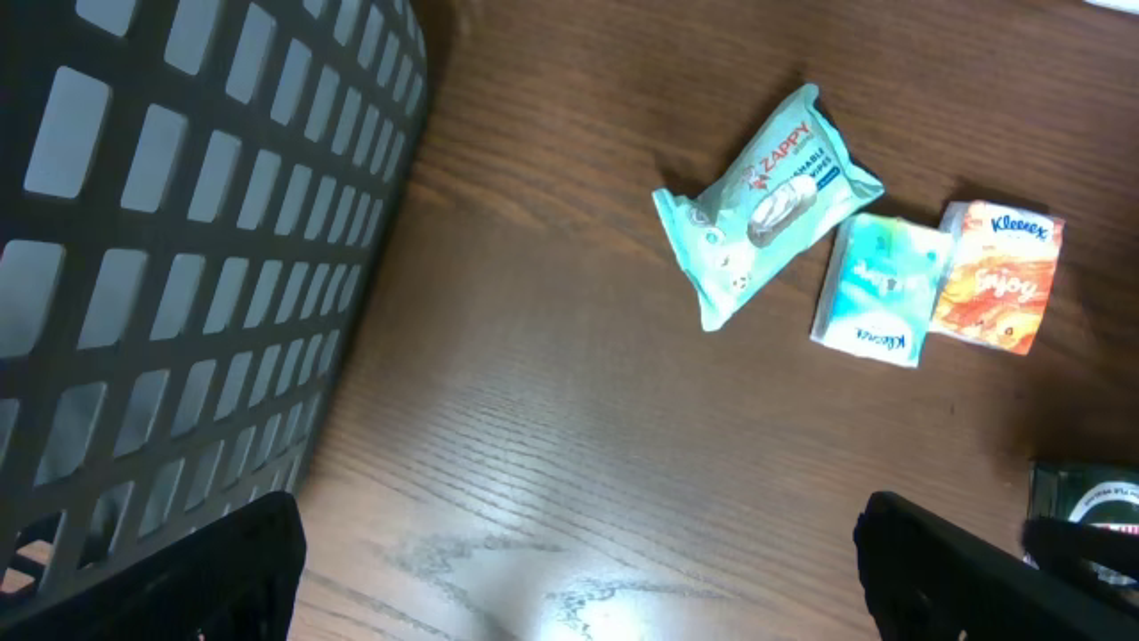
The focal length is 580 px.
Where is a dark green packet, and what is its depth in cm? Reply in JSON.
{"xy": [1086, 492], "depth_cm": 30.4}
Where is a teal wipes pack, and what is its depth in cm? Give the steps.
Pixel: (792, 187)
Edges: (680, 264), (845, 147)
Size in pixels = √((845 - 680)² + (264 - 147)²) = 202 px
True size ≈ 10.3 cm
Depth = focal length · true size / size in pixels = 580 · 10.3 / 202 = 29.6 cm
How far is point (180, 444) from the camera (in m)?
0.19
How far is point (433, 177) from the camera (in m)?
0.35
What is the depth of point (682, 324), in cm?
34.0
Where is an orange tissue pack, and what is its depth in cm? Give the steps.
Pixel: (999, 282)
Edges: (975, 341), (1008, 206)
Size in pixels = √((1008 - 975)² + (341 - 206)²) = 139 px
True size ≈ 7.2 cm
Depth = focal length · true size / size in pixels = 580 · 7.2 / 139 = 30.0 cm
